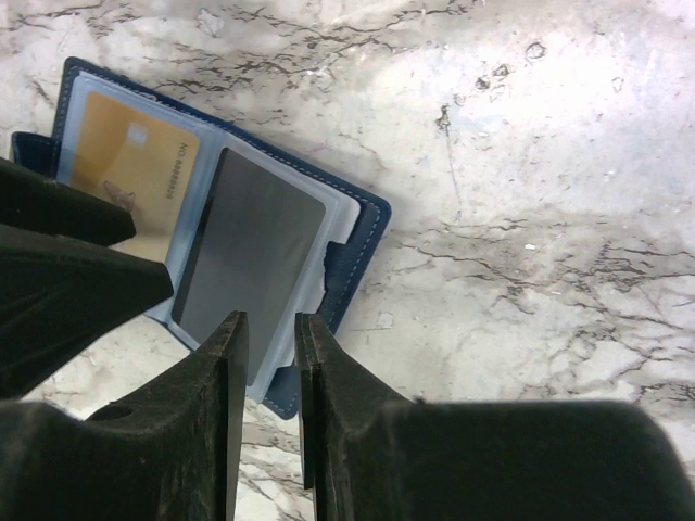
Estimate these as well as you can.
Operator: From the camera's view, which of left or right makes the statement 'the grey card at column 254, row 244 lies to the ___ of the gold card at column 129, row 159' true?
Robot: right
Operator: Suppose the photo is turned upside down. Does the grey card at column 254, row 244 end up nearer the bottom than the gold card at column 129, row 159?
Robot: no
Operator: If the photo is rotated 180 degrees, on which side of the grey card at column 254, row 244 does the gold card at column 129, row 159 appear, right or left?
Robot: right
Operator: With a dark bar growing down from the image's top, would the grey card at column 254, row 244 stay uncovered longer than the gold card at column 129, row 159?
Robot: yes
